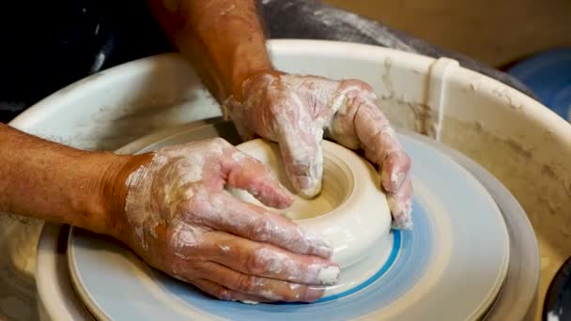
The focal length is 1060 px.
Compute the depth of pixel column 482, row 252 in camera coordinates. Answer in cm. Number only.
91.7
What depth would a depth sensor at the camera report for the spinning clay form? Answer in cm. Number only.
94.9
What is the depth value of pixel column 540, row 178? Answer in cm. Number only.
107.3
Tell me the distance from the camera to pixel column 49, row 194. Answer in cm. Number only.
91.6
Is pixel column 245, row 267 in excess of 49 cm from the lens? (Y/N)
Y
